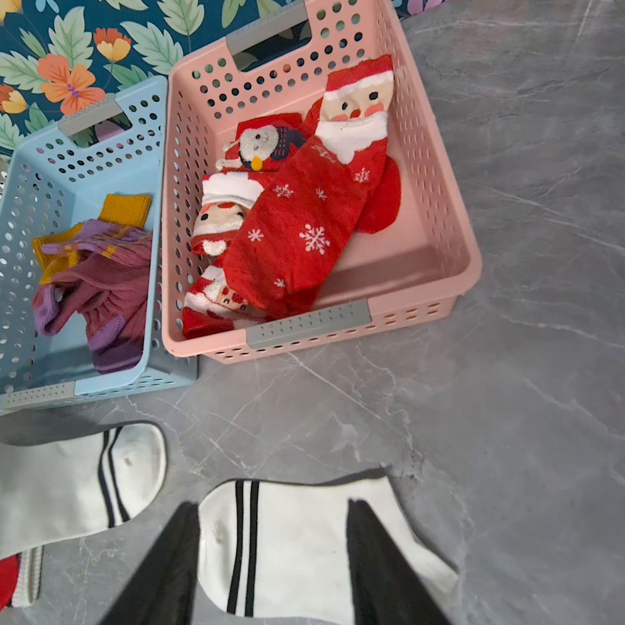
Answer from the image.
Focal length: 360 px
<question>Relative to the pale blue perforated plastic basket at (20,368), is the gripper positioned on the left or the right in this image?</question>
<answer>right</answer>
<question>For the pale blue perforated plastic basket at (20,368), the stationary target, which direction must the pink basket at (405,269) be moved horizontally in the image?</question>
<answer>left</answer>
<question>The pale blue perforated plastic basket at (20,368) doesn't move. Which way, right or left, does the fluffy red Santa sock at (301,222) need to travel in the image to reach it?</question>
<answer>left</answer>
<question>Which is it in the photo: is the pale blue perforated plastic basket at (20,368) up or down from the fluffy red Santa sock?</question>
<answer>down</answer>
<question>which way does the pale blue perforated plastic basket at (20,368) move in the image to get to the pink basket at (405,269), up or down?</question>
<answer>up</answer>
